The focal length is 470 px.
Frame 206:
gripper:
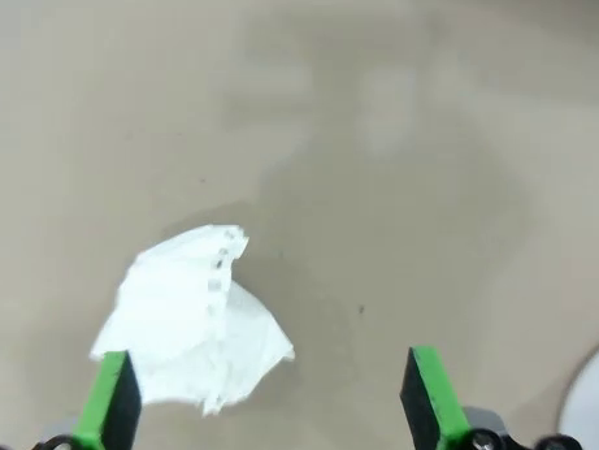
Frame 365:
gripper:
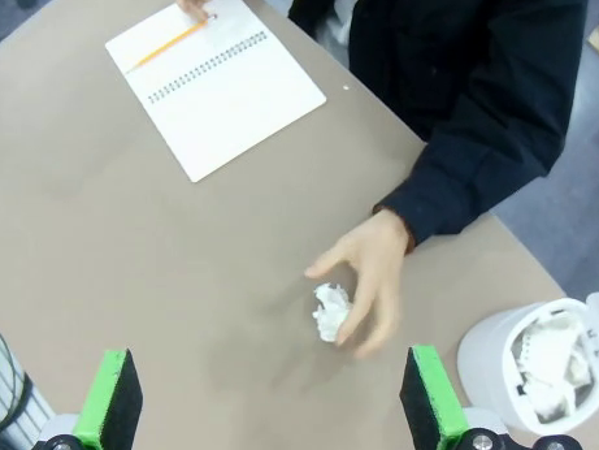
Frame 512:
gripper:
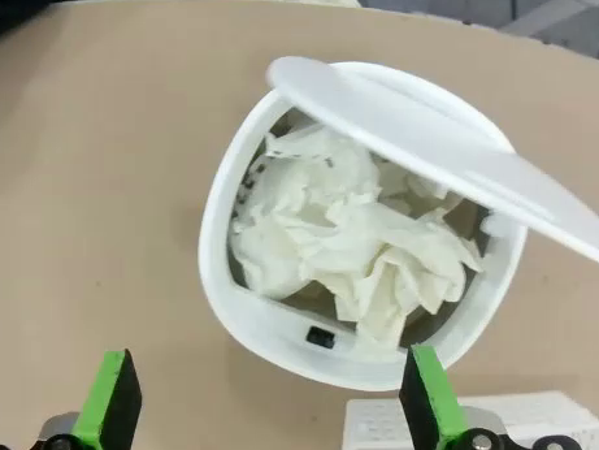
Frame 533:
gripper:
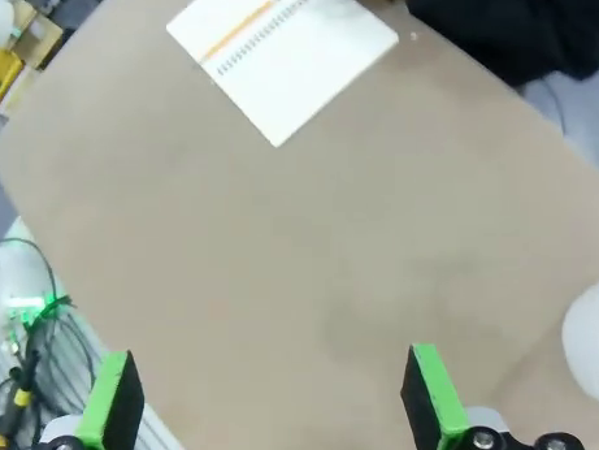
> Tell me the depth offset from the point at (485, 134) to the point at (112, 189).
12.0 cm
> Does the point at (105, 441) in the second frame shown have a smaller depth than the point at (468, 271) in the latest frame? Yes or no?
yes
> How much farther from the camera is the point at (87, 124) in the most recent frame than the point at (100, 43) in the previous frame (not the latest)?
37.0 cm
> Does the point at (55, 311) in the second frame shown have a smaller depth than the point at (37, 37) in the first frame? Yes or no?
no
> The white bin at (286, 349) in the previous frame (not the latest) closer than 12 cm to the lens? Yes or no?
no
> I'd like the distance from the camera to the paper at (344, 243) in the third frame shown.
16.9 cm
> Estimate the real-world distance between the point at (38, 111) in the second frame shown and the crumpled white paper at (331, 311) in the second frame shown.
50.9 cm
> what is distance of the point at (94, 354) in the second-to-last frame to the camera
33.4 cm
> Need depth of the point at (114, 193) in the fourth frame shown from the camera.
62.8 cm
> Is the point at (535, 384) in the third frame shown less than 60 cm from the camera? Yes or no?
yes
